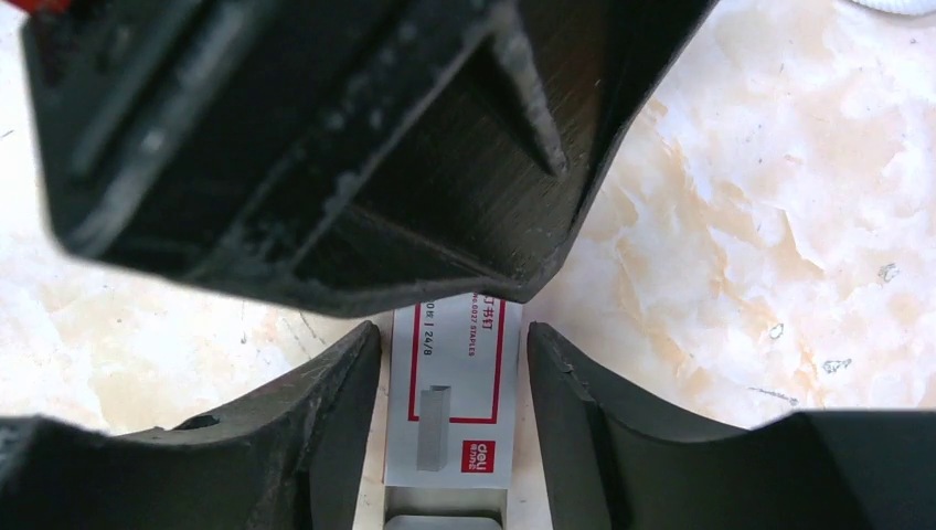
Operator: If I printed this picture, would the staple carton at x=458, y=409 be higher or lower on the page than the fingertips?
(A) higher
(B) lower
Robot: (B) lower
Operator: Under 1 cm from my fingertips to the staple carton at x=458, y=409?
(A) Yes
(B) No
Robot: (B) No
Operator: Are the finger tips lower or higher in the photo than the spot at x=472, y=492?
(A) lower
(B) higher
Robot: (B) higher
